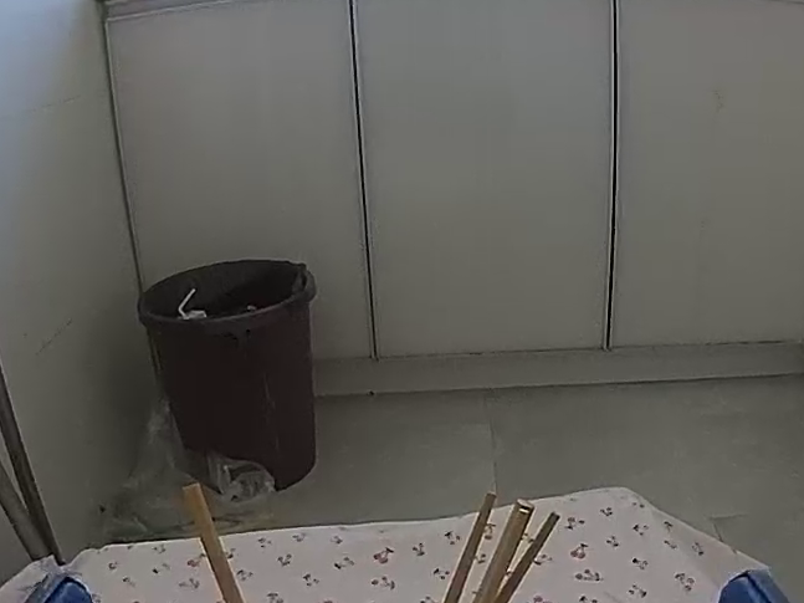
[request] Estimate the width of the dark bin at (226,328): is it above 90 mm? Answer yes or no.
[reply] Yes
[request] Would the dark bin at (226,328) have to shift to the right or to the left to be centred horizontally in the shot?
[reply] right
